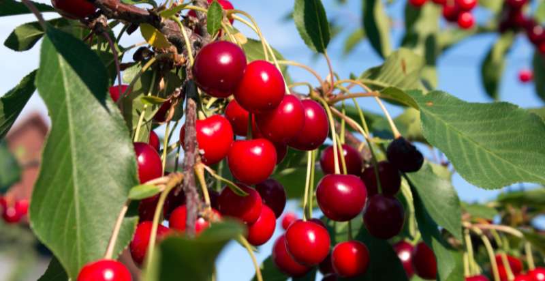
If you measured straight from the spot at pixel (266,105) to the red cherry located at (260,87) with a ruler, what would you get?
8 mm
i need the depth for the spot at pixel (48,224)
312 mm
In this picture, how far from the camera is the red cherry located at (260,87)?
347 mm
